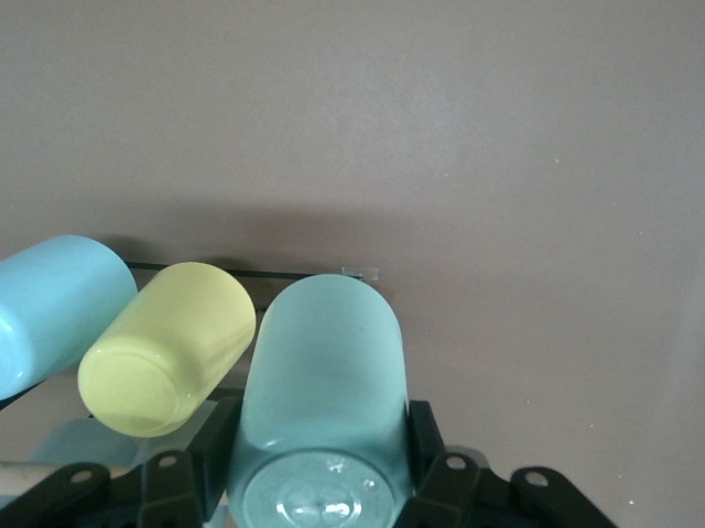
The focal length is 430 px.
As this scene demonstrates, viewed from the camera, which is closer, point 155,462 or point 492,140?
point 155,462

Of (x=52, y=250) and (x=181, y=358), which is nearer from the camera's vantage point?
(x=181, y=358)

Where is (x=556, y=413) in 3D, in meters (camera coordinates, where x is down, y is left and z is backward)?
(0.137, -0.186, -0.392)

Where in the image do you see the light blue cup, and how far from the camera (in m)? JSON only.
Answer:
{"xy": [51, 309], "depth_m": 0.216}

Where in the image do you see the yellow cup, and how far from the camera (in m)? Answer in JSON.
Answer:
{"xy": [166, 348], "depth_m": 0.203}

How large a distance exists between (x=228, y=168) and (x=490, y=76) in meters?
0.214

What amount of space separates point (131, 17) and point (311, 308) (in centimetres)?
27.9

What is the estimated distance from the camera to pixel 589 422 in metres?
0.395

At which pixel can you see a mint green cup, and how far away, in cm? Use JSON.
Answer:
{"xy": [325, 363], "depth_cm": 14.3}

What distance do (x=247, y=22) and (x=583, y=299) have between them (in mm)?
351

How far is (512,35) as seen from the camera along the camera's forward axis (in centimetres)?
31.7

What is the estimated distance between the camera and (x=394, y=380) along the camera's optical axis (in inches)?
5.97

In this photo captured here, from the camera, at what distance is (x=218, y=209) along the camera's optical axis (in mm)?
340

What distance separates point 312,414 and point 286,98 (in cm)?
26.4

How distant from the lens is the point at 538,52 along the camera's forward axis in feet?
1.050

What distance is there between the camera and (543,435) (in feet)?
1.301

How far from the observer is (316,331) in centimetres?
15.8

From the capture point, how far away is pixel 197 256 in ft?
1.142

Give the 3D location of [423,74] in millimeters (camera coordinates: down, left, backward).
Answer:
(-145, -52, -321)

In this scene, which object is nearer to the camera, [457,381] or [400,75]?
[400,75]
